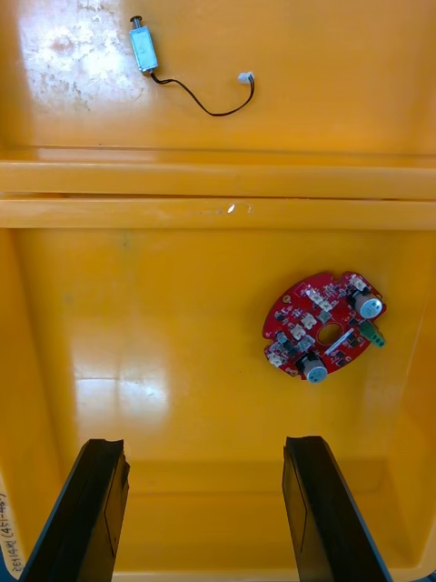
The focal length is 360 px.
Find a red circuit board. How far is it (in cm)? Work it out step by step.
Position in the image: (302, 314)
Edge pixels: (279, 366), (365, 280)
Apparent size = sqrt((365 - 279)^2 + (366 - 280)^2) = 122 px
Real size ≈ 8.9 cm
Distance from the camera = focal length * real size / apparent size = 360 * 8.9 / 122 = 26.3 cm
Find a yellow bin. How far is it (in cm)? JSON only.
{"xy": [141, 264], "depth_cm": 25.2}
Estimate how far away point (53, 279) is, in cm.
25.6
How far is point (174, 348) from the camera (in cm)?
27.8
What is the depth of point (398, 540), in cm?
30.1
